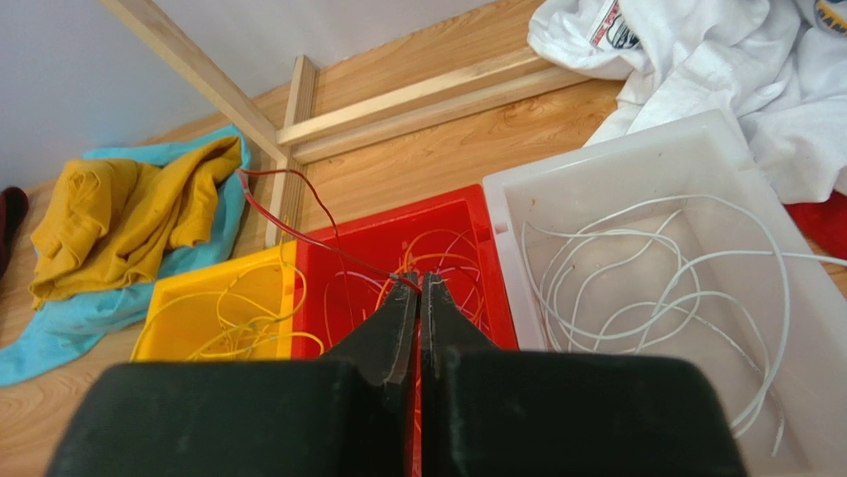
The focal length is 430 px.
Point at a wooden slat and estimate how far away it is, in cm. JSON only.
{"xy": [492, 71], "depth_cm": 32.8}
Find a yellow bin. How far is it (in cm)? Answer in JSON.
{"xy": [180, 325], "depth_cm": 29.7}
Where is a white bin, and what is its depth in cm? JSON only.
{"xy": [680, 158], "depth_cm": 21.9}
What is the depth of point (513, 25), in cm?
40.2
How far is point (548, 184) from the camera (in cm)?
23.2
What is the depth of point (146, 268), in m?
0.349
